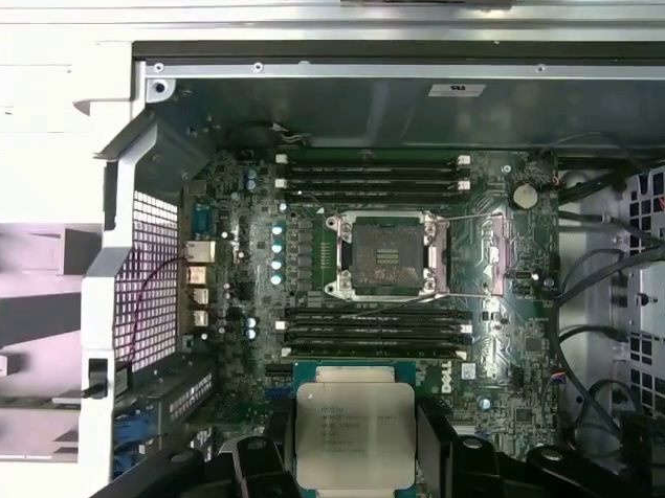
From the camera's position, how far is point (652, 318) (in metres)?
0.26

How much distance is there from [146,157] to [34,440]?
306 mm

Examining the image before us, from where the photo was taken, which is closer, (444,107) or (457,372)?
(444,107)

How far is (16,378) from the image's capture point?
0.36 meters

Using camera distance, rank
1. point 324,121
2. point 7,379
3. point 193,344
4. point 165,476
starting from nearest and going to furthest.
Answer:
point 165,476 < point 324,121 < point 193,344 < point 7,379

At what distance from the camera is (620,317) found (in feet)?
1.16

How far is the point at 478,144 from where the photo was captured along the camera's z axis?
345mm

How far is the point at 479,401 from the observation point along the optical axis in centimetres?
34.0

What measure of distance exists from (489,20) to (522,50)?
0.701 ft

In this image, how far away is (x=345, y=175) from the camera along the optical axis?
0.35 metres

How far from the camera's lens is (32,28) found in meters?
0.39

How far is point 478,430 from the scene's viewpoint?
1.115 ft

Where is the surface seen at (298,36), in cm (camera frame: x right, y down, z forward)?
(-3.1, -19.6, 38.1)

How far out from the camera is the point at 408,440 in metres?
0.14

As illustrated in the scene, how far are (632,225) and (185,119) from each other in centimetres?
36.1

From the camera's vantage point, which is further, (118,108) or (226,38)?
(226,38)

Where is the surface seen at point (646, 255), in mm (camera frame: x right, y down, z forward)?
(209, 5, 272)

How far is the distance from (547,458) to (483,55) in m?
0.18

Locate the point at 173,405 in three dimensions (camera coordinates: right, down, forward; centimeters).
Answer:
(-10.0, 9.9, 25.8)

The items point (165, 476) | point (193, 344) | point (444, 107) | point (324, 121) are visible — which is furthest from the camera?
point (193, 344)

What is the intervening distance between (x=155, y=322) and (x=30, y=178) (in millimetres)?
222

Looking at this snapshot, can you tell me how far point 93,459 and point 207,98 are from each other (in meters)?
0.20
